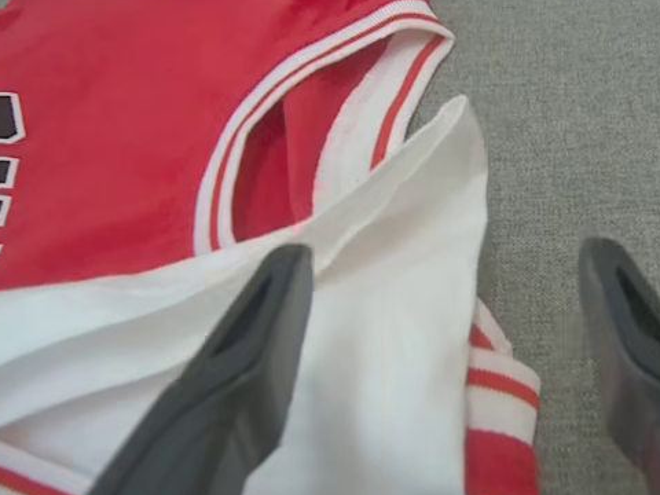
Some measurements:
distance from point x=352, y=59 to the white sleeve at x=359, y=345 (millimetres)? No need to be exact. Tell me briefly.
approx 93 mm
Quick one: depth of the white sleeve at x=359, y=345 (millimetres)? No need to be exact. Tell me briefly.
Close to 132 mm.
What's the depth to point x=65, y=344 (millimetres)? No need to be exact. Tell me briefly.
Looks like 142 mm.
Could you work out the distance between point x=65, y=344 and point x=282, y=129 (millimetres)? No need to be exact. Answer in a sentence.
My estimate is 71 mm.
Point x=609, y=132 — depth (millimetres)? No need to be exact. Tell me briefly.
Maybe 158 mm.
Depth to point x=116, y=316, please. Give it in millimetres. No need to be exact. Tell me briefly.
145 mm, roughly.
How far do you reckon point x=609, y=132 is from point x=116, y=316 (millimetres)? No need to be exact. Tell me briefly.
Roughly 119 mm.
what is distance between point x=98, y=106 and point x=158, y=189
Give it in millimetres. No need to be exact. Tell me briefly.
~45 mm
